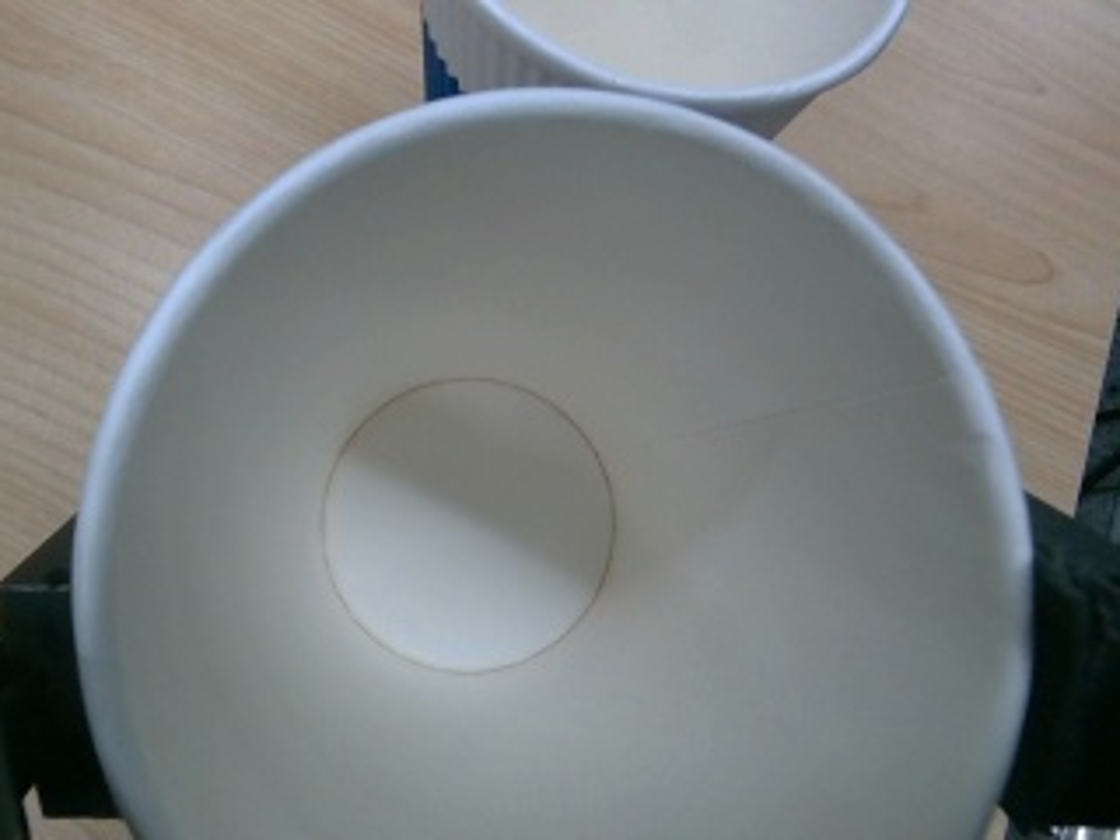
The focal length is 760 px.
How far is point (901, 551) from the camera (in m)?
0.075
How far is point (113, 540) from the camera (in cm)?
5.8
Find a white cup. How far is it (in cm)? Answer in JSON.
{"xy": [551, 561], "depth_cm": 13.6}
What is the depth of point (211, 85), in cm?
19.7
